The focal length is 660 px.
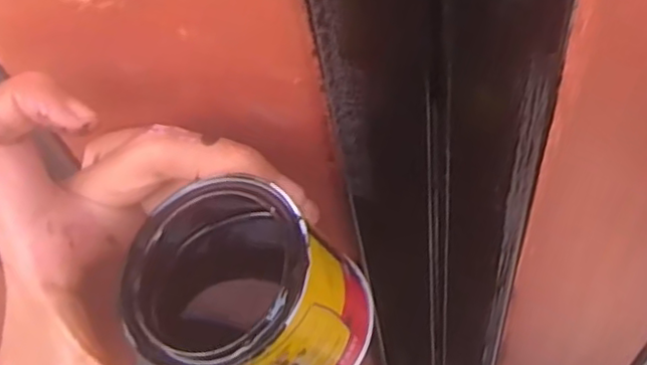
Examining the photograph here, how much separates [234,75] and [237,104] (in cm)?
1.5

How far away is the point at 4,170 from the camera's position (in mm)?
195

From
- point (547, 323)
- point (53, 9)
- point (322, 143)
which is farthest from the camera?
point (547, 323)

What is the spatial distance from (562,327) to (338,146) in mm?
216

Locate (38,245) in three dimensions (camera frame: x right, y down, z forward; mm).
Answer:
(-82, 18, 198)

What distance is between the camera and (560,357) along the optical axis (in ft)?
1.374

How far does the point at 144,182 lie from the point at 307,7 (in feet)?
0.241

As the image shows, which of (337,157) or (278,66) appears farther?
(337,157)

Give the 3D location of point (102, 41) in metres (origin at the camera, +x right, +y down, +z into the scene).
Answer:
(-0.065, -0.041, 0.200)

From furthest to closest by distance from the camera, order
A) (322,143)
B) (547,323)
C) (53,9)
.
(547,323), (322,143), (53,9)

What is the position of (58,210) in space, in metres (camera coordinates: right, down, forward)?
(-0.079, 0.008, 0.205)

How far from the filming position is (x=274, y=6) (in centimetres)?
18.5

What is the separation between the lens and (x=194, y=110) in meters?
0.227

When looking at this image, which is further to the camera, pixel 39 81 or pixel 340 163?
pixel 340 163

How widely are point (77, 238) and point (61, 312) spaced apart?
0.86 inches

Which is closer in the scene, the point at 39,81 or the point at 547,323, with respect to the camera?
the point at 39,81

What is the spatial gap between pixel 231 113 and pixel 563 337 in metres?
0.268

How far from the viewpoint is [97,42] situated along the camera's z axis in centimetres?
20.0

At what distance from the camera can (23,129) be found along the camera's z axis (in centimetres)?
19.6

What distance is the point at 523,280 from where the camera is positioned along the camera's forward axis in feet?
1.049

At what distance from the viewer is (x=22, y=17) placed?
0.195 meters

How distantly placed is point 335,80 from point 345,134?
27 mm

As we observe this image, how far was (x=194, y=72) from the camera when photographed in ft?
0.690
